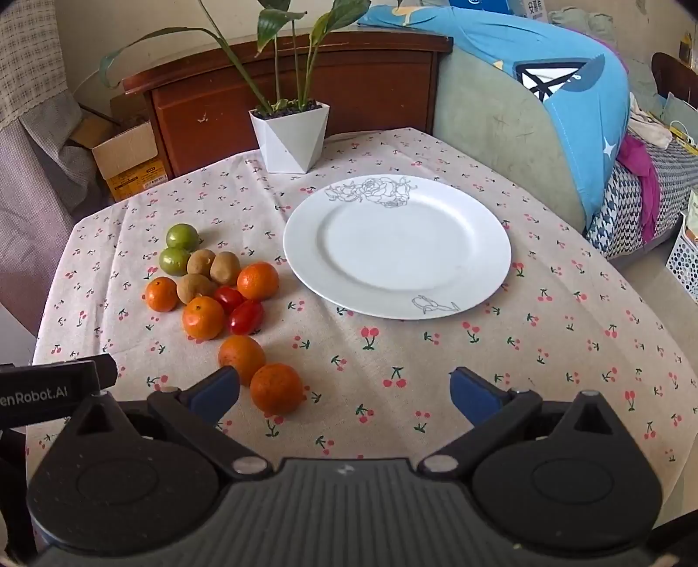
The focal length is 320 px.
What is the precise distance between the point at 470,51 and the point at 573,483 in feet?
1.786

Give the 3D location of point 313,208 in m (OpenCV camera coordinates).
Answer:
(-0.031, -0.084, 0.316)

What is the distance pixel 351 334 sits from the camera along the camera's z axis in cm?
22.8

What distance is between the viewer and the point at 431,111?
0.505 metres

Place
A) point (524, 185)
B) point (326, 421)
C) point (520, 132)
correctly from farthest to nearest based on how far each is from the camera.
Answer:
1. point (524, 185)
2. point (520, 132)
3. point (326, 421)

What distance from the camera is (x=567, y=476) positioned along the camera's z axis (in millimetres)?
44

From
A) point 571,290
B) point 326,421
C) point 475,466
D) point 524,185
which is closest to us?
point 475,466

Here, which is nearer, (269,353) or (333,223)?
(269,353)

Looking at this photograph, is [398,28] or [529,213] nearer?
[529,213]

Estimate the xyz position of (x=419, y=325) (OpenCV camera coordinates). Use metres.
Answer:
(0.054, 0.023, 0.232)

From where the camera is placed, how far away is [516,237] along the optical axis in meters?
0.294

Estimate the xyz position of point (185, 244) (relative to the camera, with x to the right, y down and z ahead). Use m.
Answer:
(-0.153, -0.047, 0.285)

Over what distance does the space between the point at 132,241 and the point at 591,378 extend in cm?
46.8

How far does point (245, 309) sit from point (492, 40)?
1.564 ft

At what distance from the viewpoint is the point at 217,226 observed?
0.325 meters

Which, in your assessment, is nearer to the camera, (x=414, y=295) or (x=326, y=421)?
(x=326, y=421)

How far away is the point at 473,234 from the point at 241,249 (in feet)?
0.725

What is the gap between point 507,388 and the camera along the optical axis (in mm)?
196

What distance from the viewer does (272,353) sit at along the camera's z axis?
22.0 cm

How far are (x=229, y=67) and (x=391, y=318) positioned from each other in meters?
0.379

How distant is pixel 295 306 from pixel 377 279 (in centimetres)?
6.7

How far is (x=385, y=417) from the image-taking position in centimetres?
18.7

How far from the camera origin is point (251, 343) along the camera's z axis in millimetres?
197
